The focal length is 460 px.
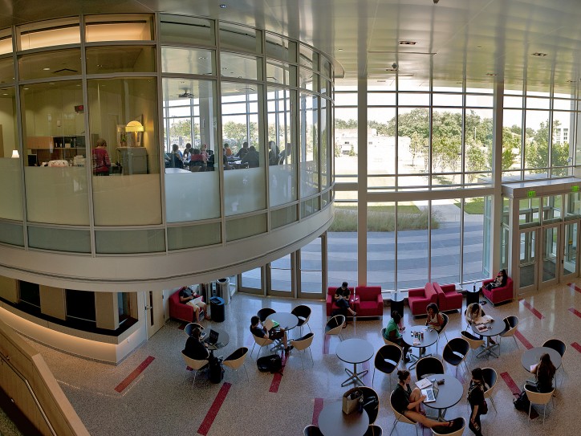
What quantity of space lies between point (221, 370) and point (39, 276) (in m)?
3.95

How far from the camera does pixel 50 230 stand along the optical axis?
283 inches

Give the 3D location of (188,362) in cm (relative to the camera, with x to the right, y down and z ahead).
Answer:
(-202, 288, 918)

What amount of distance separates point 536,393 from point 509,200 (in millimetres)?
8275

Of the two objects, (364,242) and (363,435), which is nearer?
(363,435)

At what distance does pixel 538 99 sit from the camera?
15.9 m

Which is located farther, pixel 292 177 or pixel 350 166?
pixel 350 166

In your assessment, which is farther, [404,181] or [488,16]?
[404,181]

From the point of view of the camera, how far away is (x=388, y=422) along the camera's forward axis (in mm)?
7867

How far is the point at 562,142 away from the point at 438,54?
32.0 ft

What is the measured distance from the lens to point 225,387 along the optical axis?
30.3 feet

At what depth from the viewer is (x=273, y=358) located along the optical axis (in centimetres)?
988

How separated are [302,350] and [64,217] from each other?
5965 millimetres

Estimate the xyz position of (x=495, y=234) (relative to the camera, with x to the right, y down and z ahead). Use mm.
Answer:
(6727, 552, 14687)

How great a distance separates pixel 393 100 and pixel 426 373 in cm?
864

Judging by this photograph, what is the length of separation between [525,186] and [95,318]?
13.0m

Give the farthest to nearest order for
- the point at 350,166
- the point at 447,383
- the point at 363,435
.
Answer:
the point at 350,166
the point at 447,383
the point at 363,435

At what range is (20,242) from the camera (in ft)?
24.7

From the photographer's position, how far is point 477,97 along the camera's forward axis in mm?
14548

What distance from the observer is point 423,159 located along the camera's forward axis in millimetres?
14420

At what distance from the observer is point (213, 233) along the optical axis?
735cm

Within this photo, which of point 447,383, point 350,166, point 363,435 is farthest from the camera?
point 350,166

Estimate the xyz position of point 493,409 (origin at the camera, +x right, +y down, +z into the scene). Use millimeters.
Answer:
(3660, 3448, 8055)
